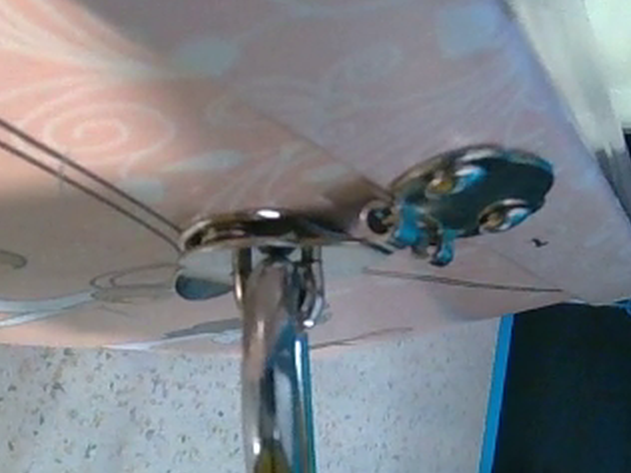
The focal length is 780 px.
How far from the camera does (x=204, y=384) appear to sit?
256 millimetres

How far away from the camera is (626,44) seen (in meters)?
0.439

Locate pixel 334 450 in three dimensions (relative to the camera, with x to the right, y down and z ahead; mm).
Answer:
(8, 96, 346)

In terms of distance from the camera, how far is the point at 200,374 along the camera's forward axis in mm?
254

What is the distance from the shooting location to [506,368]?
25.83 inches

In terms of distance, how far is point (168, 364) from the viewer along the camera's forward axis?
0.784ft

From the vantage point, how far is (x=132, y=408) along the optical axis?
8.83 inches

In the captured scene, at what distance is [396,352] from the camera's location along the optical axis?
1.341 ft

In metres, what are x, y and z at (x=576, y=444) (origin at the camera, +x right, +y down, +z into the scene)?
(0.208, 0.166, 0.617)

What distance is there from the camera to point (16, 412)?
0.186 m

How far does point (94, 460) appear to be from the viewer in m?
0.211
